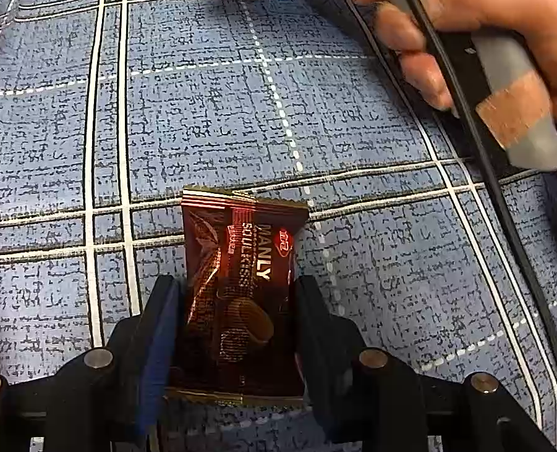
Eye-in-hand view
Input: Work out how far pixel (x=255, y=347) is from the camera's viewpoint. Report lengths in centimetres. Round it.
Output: Around 11 centimetres
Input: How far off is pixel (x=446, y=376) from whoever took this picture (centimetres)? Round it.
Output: Around 13 centimetres
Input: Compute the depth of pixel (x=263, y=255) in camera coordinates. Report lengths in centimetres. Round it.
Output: Around 11 centimetres
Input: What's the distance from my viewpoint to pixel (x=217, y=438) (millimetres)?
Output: Around 106 millimetres
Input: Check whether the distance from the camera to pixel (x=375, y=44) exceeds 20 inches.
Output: No
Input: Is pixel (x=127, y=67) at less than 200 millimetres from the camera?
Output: Yes
